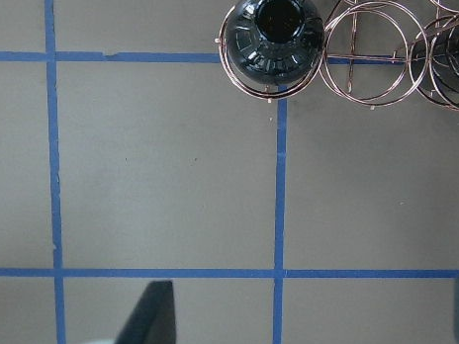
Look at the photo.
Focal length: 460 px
What would it take, sideways and vertically, for the arm to point at the bottle located at (x=273, y=32) (mm)? A rough figure will do. Left: 14 mm, then up: 96 mm.
How far ahead of the fingertips is the bottle located at (x=273, y=32), measured along the gripper's pointing direction (mm)? A rough figure will do. Approximately 80 mm.
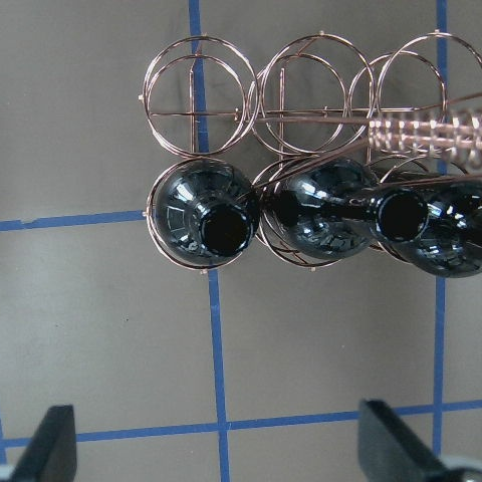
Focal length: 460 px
What would it take, sideways and vertically, for the arm to point at the bottle located at (x=202, y=215) (mm)? A rough figure will do. Left: 1 mm, then up: 65 mm.
How far ahead of the fingertips is the bottle located at (x=202, y=215), measured along the gripper's pointing direction (mm)? A rough figure will do. Approximately 67 mm.
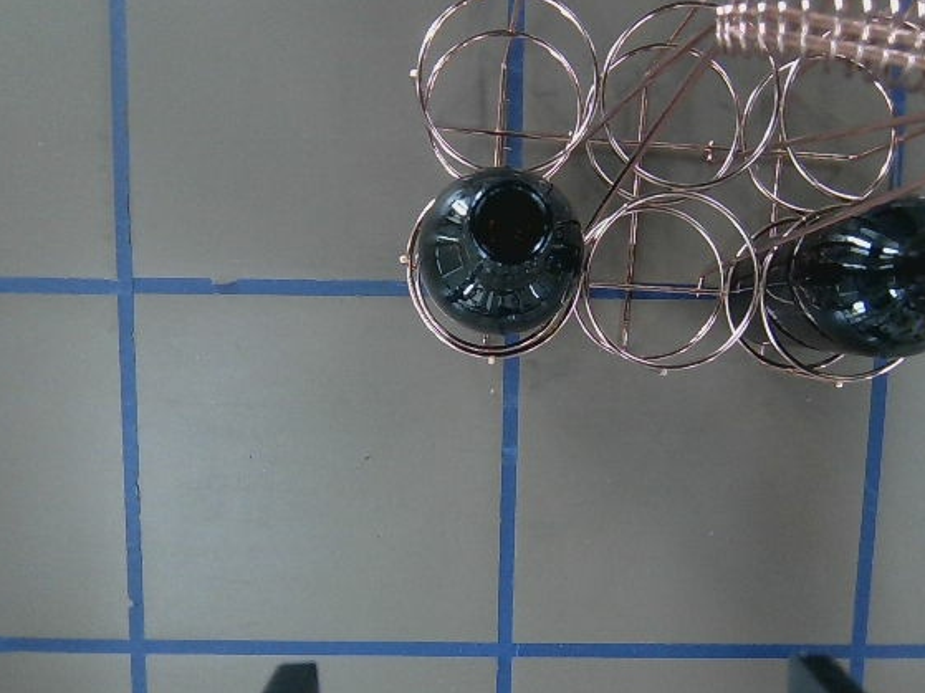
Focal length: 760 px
What would it take, sideways and vertically, for the arm to point at the bottle located at (x=500, y=242) (mm)? A rough figure will do. Left: 10 mm, then up: 97 mm.
How far ahead of the fingertips is the bottle located at (x=500, y=242), measured along the gripper's pointing direction (mm)? A rough figure will do. Approximately 79 mm.
